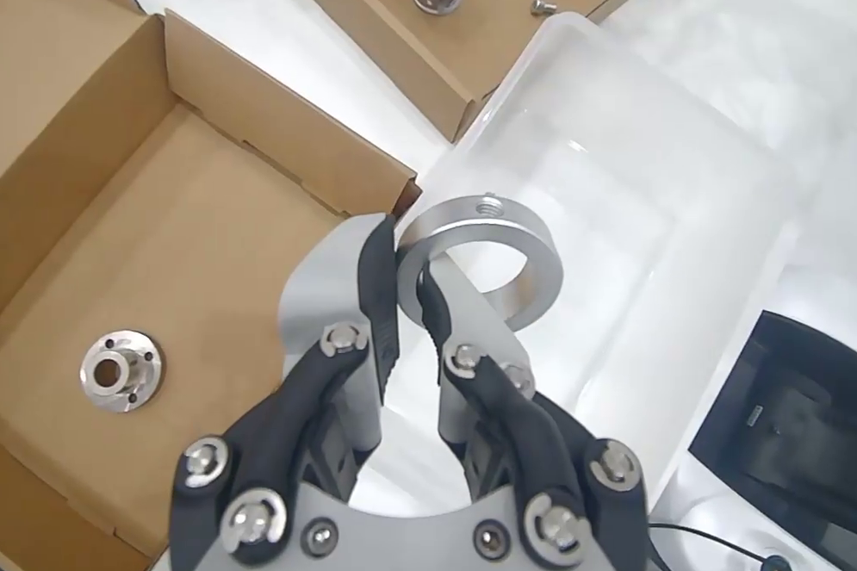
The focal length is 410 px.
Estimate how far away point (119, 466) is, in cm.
29.1
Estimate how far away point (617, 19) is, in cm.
37.3
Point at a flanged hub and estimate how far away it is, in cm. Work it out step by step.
Position in the image: (117, 369)
Edges: (121, 331), (121, 412)
Span in the image = 412 − 331 = 81 px
Physical span ≈ 5.8 cm
Distance = focal length × physical span ÷ span in the image = 410 × 5.8 ÷ 81 = 29.4 cm
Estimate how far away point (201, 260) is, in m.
0.318
